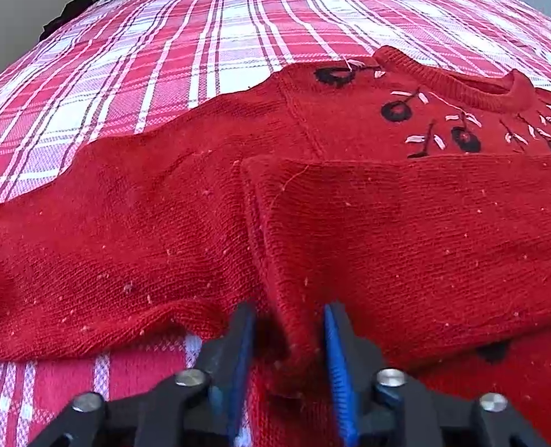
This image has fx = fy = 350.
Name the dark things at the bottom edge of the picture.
the gripper's fingers

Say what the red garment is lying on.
a red and white plaid cloth

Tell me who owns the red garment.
can't tell from the photo

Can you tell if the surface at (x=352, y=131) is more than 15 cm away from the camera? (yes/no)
yes

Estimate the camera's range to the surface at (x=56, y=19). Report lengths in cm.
104.0 cm

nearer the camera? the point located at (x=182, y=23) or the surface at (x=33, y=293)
the surface at (x=33, y=293)

